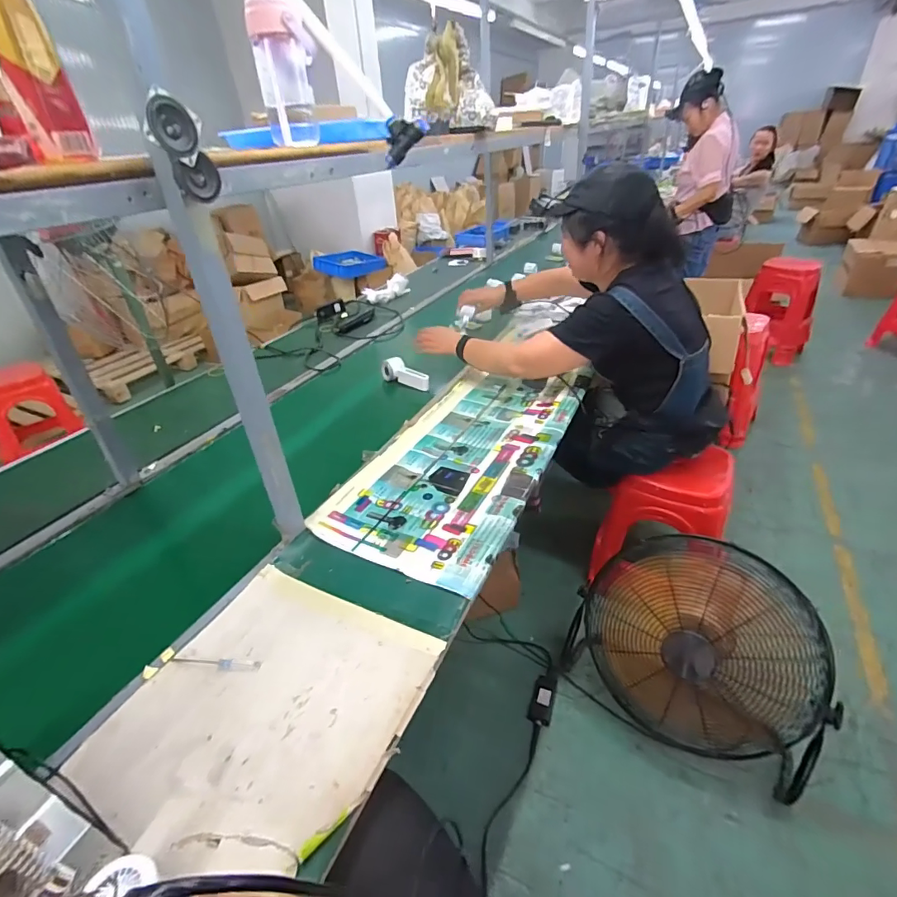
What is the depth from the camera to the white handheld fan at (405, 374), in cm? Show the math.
Edge pixels: (381, 366), (429, 380)
True span across the line of sight ≈ 13.8 cm
Span in pixels = √((429 − 381)² + (380 − 366)²) = 50 px
Focal length ≈ 470 px
Depth = focal length × true span ÷ span in pixels = 470 × 13.8 ÷ 50 = 129.7 cm
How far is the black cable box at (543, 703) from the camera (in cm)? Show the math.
Edge pixels: (548, 673), (537, 724)
True span across the line of sight ≈ 14.5 cm
Span in pixels = √((548 − 537)² + (724 − 673)²) = 52 px
Depth = focal length × true span ÷ span in pixels = 470 × 14.5 ÷ 52 = 131.1 cm
